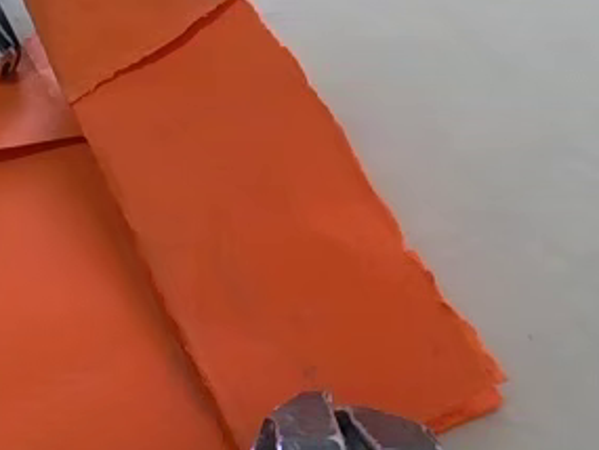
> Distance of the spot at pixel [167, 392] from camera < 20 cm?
yep
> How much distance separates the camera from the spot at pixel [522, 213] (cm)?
14.3 cm
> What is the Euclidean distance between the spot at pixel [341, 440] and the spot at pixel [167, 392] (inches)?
1.3 in
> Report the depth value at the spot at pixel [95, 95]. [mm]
145 mm
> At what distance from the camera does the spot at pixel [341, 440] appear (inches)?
3.5 in
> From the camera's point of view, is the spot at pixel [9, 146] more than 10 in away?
nope
